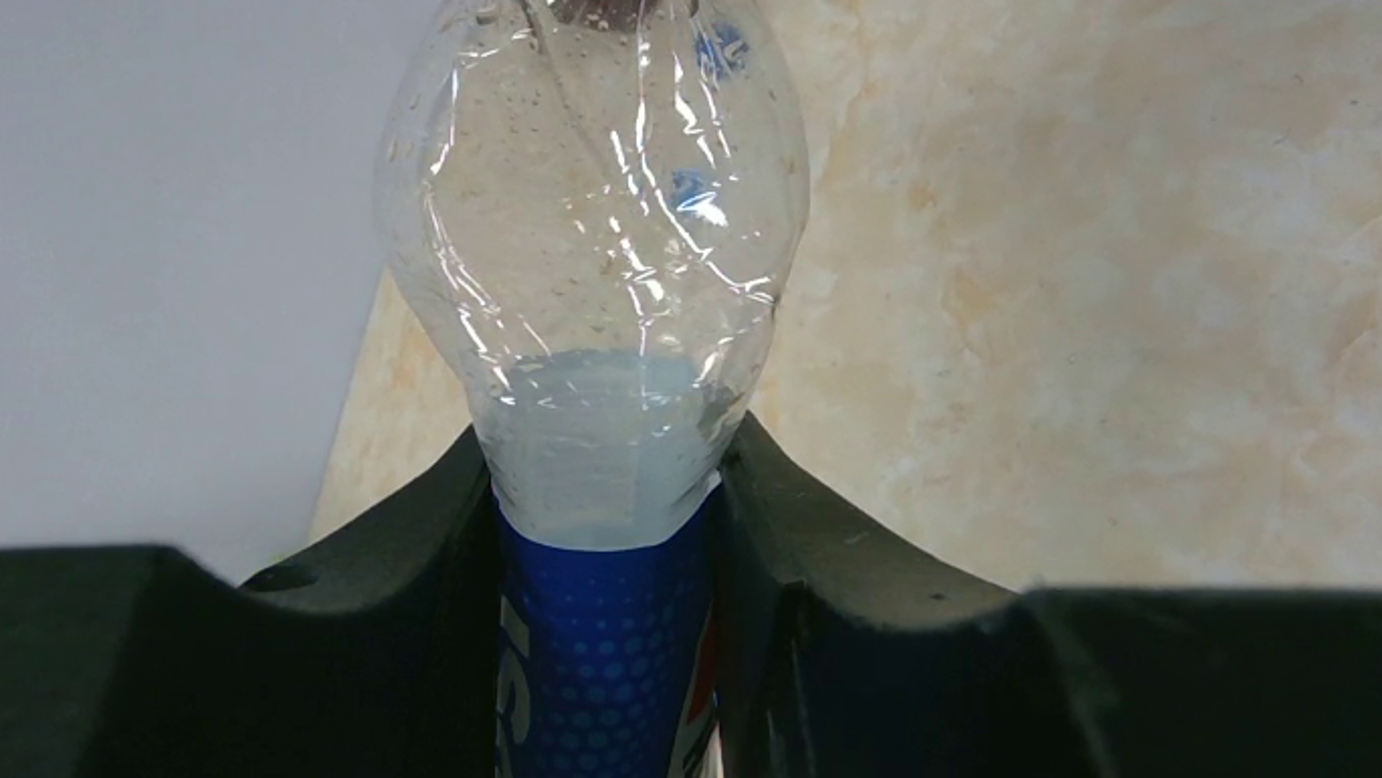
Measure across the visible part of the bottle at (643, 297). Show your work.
Actual size ≈ 4.1 cm
Opposite edges: (407, 297), (778, 297)
Apparent size = 778 - 407 = 371 px
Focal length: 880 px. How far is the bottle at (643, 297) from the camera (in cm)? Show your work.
Depth = focal length * actual size / apparent size = 880 * 4.1 / 371 = 9.7 cm
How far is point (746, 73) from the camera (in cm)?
9.8
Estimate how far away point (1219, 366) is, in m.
0.254
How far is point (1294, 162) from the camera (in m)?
0.251
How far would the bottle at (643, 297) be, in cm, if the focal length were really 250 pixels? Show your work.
Depth = focal length * actual size / apparent size = 250 * 4.1 / 371 = 2.8 cm
